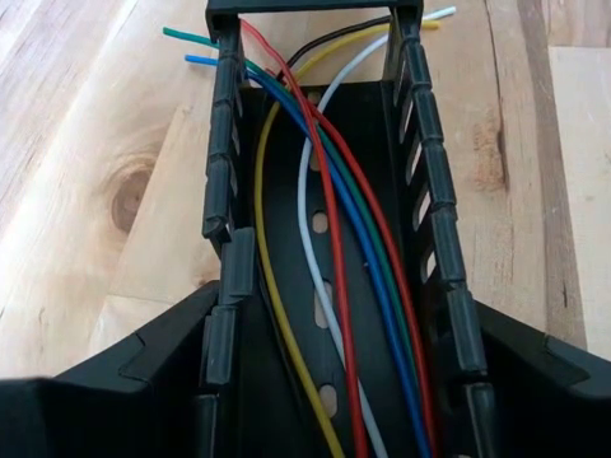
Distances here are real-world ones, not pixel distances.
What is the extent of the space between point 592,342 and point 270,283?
8.2cm

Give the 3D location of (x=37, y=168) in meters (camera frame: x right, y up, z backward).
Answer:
(-0.095, 0.021, -0.143)

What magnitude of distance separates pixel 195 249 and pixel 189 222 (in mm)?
10

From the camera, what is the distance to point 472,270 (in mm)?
114

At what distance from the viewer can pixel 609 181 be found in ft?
0.404

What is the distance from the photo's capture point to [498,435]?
0.068 meters

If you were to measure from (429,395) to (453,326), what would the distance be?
2.7cm

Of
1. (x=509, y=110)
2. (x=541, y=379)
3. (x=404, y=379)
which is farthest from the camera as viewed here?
(x=509, y=110)

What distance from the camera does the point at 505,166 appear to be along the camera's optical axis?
0.128m

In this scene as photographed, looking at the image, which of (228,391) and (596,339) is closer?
(228,391)

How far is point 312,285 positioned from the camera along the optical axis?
4.15 inches

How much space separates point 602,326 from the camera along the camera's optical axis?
4.13 inches

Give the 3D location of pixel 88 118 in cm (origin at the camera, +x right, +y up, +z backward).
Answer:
(-8.1, 4.1, -15.2)

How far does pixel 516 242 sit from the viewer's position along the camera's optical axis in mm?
117

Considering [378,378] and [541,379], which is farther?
[378,378]

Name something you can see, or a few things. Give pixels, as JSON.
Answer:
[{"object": "cables", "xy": [332, 219]}]

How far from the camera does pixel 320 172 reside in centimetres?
11.9

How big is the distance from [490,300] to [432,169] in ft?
0.157
